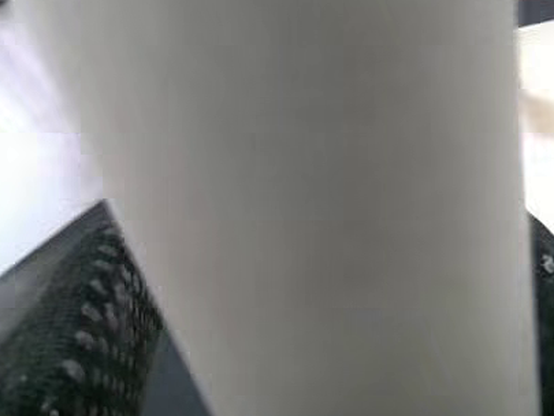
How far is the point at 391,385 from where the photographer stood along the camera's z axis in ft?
0.178

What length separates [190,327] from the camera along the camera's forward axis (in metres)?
0.057

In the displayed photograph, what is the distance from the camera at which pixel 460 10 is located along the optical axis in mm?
47

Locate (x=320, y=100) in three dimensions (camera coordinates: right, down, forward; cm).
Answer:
(0.4, -0.9, 4.7)

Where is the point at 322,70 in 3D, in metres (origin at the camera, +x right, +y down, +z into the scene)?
(0.004, -0.011, 0.046)

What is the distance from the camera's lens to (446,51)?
0.048 m

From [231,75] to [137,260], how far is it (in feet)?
0.072

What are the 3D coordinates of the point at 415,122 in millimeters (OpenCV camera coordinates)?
(12, -7, 49)

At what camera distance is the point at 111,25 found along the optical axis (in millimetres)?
47

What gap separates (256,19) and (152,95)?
0.011 m

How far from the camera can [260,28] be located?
45 mm

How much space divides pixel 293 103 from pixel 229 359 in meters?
0.027

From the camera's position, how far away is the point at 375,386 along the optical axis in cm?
5.5

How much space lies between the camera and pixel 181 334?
0.058 meters

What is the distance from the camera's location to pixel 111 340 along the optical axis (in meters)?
0.064

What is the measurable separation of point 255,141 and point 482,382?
32mm

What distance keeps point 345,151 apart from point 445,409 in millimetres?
28
